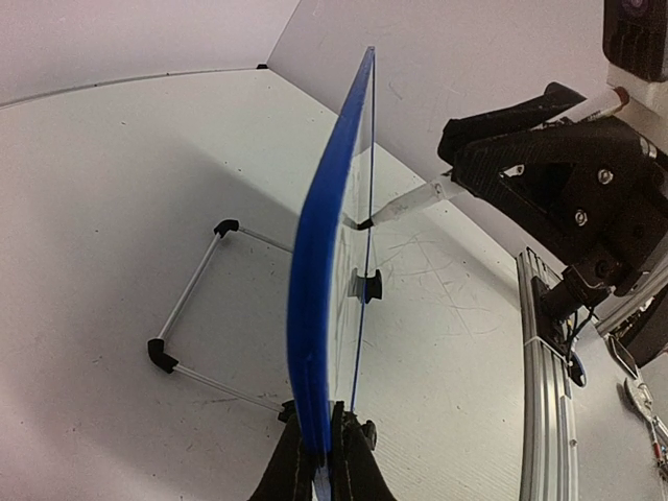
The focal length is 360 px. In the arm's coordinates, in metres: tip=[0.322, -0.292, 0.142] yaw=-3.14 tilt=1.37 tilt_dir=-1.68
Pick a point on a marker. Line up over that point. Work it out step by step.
Marker: pixel (603, 104)
Where the gripper would land: (216, 492)
Gap right in the image ~ 0.067 m
Gap up in the image ~ 0.081 m
Image right, in the arm's axes = (cos(yaw), sin(yaw)) = (cos(-3.14), sin(-3.14)) = (-1.000, -0.002)
Image up, in the arm's axes = (-sin(yaw), cos(yaw)) = (0.002, -1.000)
Move = gap right * image right + gap up * image up = 0.067 * (-1.000, -0.002) + 0.081 * (0.002, -1.000) = (-0.067, -0.081) m
New position = tip + move = (0.322, -0.292) + (-0.067, -0.081) = (0.255, -0.373) m
Distance to move = sqrt((-0.067)**2 + (-0.081)**2) = 0.105 m
Lined up before moving (within 0.02 m)? 0.105 >= 0.02, so no
